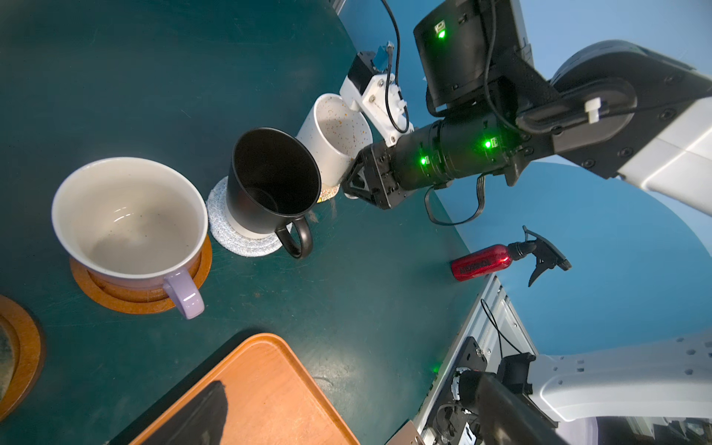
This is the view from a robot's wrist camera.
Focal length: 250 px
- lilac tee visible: No.
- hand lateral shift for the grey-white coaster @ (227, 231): Left: 0.14 m.
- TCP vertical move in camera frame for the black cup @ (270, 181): Up.
